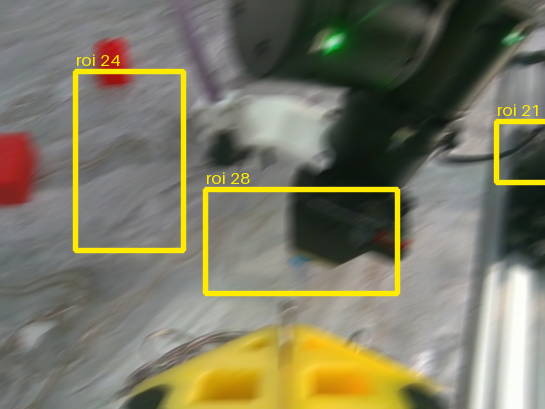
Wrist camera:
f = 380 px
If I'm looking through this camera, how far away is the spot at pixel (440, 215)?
The spot at pixel (440, 215) lies at roughly 369 millimeters from the camera.
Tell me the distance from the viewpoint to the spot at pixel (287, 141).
The distance between the lens and the spot at pixel (287, 141) is 203 millimeters.
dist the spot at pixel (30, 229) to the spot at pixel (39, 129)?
A straight line from the spot at pixel (30, 229) to the spot at pixel (39, 129) would be 126 millimeters long.
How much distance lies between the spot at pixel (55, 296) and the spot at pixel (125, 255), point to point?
Taking depth into account, the spot at pixel (55, 296) and the spot at pixel (125, 255) are 57 millimeters apart.
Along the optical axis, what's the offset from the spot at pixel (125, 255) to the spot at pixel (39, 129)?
The spot at pixel (39, 129) sits deeper in the scene than the spot at pixel (125, 255), by 75 millimeters.
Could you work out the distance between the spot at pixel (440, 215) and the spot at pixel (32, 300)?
The real-world distance between the spot at pixel (440, 215) and the spot at pixel (32, 300) is approximately 362 millimeters.
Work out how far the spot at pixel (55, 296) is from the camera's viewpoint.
The range from the camera to the spot at pixel (55, 296) is 282 millimeters.
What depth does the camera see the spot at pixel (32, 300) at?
From the lens, the spot at pixel (32, 300) is about 278 millimeters away.
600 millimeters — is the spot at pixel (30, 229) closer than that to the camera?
Yes.
